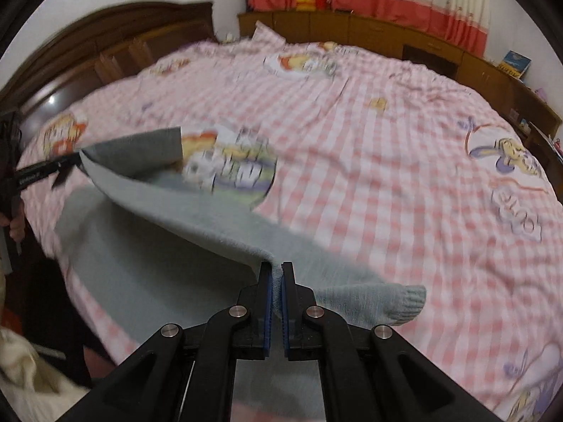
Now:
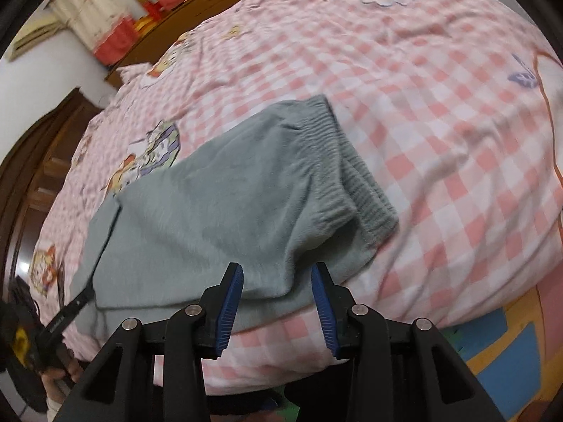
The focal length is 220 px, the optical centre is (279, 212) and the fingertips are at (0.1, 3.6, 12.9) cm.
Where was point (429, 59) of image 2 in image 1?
[481, 310]
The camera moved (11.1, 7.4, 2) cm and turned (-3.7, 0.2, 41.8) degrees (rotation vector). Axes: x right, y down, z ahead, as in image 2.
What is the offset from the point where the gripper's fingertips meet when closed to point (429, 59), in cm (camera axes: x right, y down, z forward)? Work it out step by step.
In image 1: (481, 310)
Lens distortion: too large to triangulate
Estimated depth ≈ 14.9 cm
Right of the camera ≈ 16.0 cm
Down from the camera ≈ -16.4 cm
From the fingertips = (right, down, depth) - fingertips = (16.0, -16.4, 14.9) - (0.1, 3.6, 12.9) = (15.9, -20.0, 2.0) cm
Between the fingers? no
